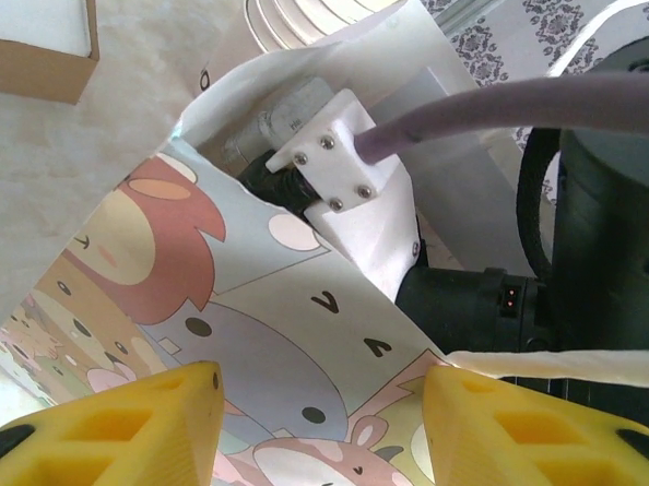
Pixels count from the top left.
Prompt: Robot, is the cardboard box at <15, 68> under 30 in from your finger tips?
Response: yes

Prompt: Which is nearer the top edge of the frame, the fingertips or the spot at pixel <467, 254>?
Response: the spot at pixel <467, 254>

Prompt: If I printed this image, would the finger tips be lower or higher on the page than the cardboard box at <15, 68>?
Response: lower

